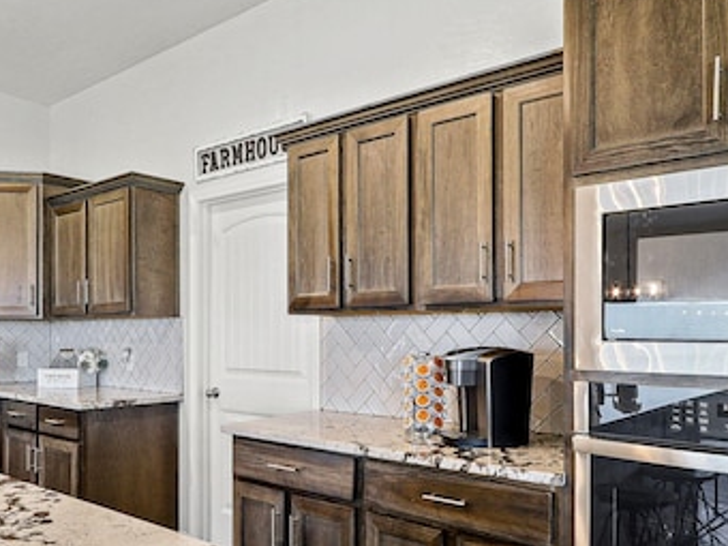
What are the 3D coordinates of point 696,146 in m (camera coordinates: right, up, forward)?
(0.81, 0.30, 1.70)

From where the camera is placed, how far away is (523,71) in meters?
2.33

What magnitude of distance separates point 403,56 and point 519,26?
0.58 meters

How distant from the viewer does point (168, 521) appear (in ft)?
13.2

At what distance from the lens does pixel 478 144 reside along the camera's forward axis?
7.96 ft

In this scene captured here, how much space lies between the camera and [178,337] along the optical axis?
4.17m

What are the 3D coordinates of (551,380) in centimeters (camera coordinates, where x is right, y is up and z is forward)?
(70, -40, 252)

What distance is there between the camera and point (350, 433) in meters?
2.55

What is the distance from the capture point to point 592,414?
1802 mm

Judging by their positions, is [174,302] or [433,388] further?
[174,302]

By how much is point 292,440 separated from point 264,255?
4.87 feet

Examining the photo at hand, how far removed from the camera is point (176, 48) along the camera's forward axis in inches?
173

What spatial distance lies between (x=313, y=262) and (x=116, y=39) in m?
2.34

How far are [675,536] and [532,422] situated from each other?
0.93m

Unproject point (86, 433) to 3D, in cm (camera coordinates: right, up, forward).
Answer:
(-151, -88, 364)

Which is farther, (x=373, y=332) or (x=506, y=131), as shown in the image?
(x=373, y=332)

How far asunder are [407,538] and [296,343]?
156cm

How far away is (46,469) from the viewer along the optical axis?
151 inches

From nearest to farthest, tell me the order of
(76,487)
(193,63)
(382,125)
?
(382,125)
(76,487)
(193,63)

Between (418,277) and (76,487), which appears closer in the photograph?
(418,277)

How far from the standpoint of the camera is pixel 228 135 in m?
3.98

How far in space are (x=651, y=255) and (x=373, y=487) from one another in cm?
117

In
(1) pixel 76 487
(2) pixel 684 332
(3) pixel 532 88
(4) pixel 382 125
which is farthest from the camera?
(1) pixel 76 487
